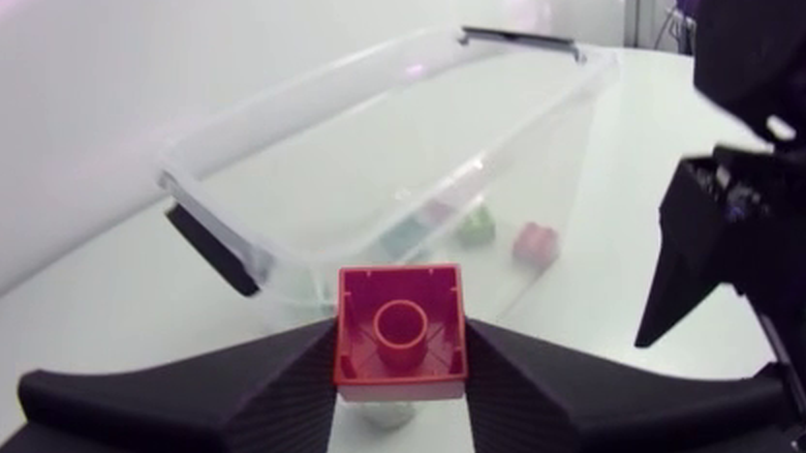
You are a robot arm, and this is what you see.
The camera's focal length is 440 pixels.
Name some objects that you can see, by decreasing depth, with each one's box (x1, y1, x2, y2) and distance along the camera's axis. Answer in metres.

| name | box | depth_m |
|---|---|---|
| clear plastic container | [161, 29, 612, 327] | 0.409 |
| green block | [455, 205, 496, 248] | 0.220 |

